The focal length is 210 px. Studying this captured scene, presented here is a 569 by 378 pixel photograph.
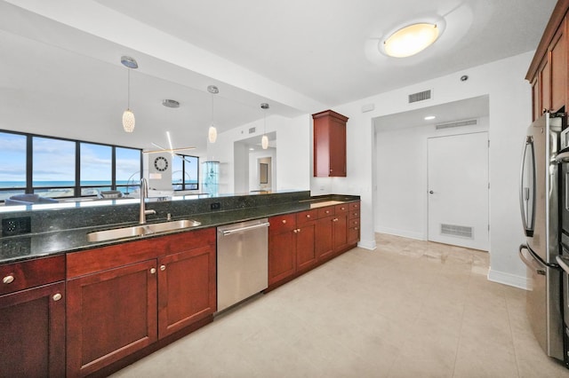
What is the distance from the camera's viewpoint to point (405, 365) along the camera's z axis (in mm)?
1455

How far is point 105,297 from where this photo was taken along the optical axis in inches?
52.4

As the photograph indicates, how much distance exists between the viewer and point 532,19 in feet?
6.57

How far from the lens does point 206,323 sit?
6.18 feet

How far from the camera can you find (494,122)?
2680 mm

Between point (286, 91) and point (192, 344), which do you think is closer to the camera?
point (192, 344)

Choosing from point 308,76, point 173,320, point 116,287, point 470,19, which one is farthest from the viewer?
point 308,76

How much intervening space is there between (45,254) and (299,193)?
10.4 ft

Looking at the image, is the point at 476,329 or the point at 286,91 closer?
the point at 476,329

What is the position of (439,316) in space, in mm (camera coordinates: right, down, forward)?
(1476, 1214, 1979)

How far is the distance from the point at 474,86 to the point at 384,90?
1184 millimetres

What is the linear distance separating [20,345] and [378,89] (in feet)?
15.0

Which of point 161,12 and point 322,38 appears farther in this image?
point 322,38

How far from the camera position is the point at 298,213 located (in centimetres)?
271

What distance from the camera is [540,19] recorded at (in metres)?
1.99

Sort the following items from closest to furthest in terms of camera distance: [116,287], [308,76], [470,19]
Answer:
[116,287], [470,19], [308,76]

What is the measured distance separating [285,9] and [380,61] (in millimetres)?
1484

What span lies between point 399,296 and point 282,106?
315cm

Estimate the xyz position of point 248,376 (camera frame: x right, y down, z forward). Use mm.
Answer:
(-240, 1252, 1385)

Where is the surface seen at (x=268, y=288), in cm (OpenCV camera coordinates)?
(-18, 117, 242)

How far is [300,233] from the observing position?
2764mm

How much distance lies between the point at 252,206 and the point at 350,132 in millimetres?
2517

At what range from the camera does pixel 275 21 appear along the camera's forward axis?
2023mm
